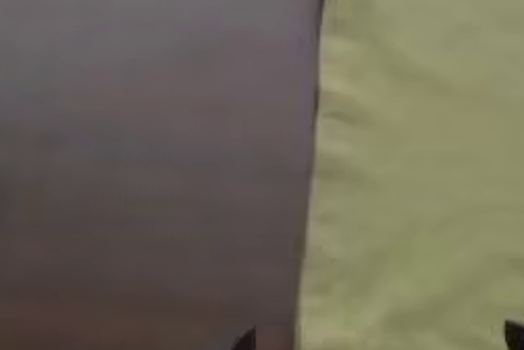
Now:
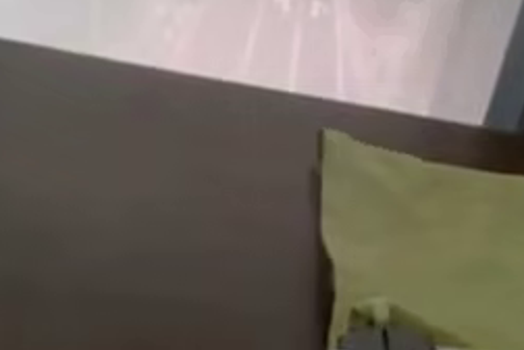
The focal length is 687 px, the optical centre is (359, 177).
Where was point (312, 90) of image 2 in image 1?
out of view
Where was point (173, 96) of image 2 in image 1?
out of view
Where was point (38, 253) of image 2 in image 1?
out of view
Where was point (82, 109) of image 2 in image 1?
out of view
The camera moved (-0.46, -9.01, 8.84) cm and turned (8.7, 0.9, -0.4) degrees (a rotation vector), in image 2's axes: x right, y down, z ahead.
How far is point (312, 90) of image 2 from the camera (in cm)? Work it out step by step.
Match in image 1: out of view, so can't triangulate
Depth by eye ≈ 73.0 cm
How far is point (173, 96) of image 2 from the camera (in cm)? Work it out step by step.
Match in image 1: out of view, so can't triangulate
Depth by eye ≈ 50.0 cm
